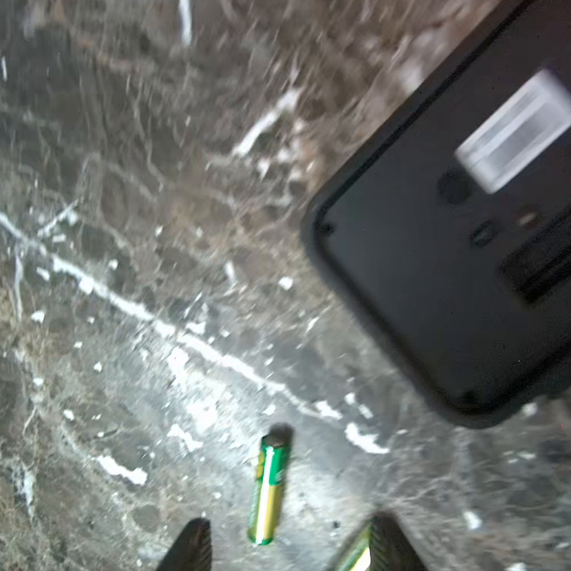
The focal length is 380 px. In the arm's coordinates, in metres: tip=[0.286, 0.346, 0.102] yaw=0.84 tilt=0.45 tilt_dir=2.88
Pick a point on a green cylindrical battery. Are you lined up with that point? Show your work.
Green cylindrical battery: pixel (274, 446)
Going straight down, the gripper lands at: (330, 417)
Gap right in the image ≈ -0.026 m
Gap up in the image ≈ -0.013 m
Image right, in the arm's axes = (cos(yaw), sin(yaw)) = (cos(0.84), sin(0.84)) = (0.667, 0.745)
Image up, in the arm's axes = (-sin(yaw), cos(yaw)) = (-0.745, 0.667)
Move = gap right × image right + gap up × image up = -0.026 × (0.667, 0.745) + (-0.013) × (-0.745, 0.667) = (-0.008, -0.028) m
Target = tip + move = (0.286, 0.346) + (-0.008, -0.028) = (0.278, 0.318) m
Length of the move = √((-0.008)² + (-0.028)²) = 0.029 m
Lined up (within 0.02 m)? 0.029 ≥ 0.02, so no
